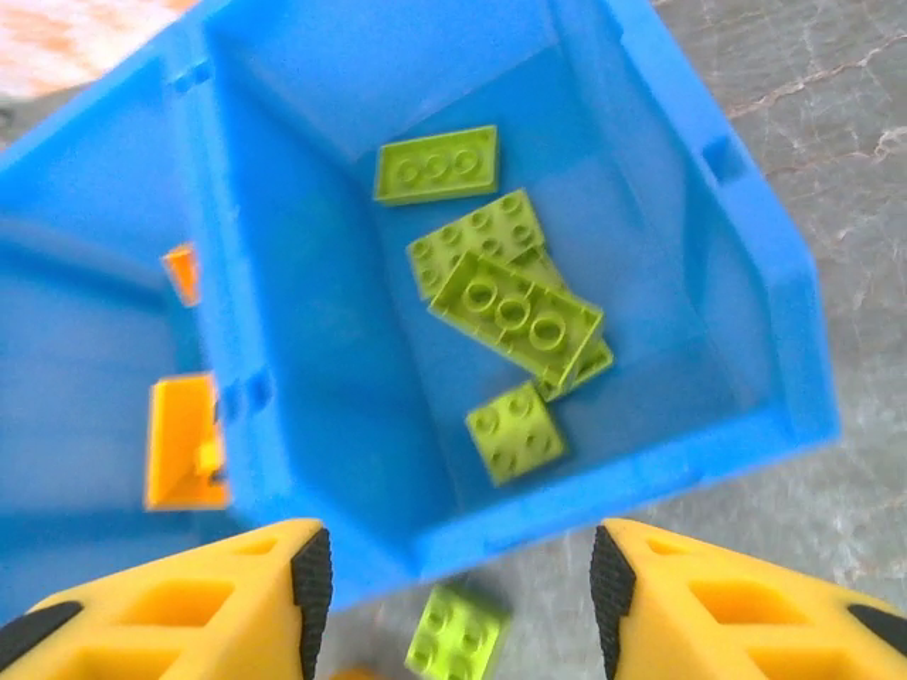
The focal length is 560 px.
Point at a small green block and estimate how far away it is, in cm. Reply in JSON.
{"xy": [455, 163], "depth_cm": 27.3}
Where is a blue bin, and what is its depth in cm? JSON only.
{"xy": [234, 138], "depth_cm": 20.7}
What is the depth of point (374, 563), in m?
0.18
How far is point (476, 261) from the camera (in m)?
0.23
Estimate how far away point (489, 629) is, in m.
0.21
